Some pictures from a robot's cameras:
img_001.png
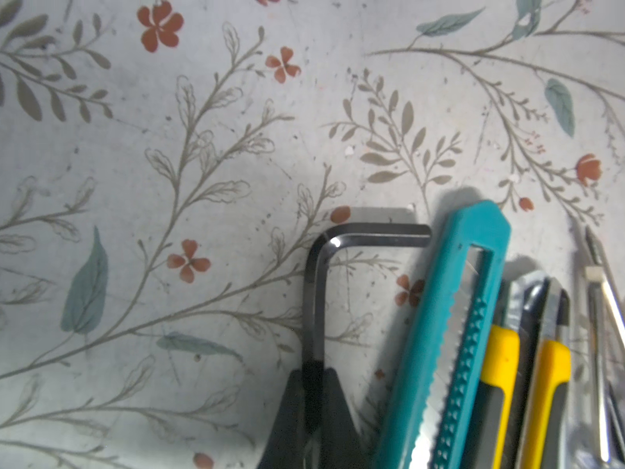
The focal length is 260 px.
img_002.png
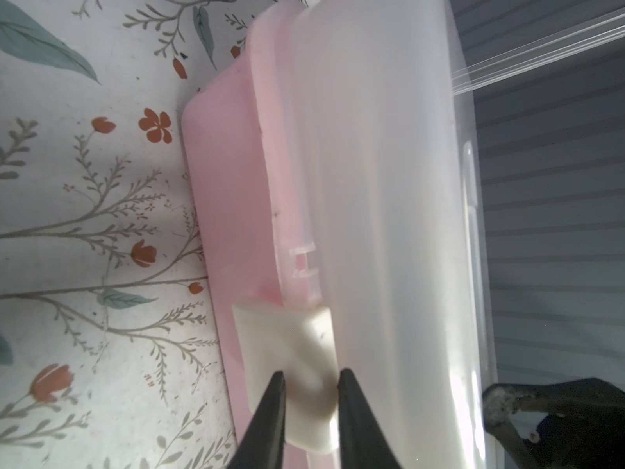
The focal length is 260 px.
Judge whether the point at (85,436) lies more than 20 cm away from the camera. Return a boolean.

false

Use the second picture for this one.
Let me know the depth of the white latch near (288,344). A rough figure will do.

around 9 cm

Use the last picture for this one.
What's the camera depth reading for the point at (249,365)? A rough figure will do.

around 11 cm

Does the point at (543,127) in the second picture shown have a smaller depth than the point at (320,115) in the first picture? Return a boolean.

false

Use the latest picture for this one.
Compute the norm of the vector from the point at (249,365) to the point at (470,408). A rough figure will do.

around 8 cm

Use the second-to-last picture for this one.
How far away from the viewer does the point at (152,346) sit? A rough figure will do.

around 9 cm

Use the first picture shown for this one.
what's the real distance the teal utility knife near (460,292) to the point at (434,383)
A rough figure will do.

around 3 cm

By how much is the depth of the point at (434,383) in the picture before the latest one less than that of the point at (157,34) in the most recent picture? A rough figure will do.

4 cm

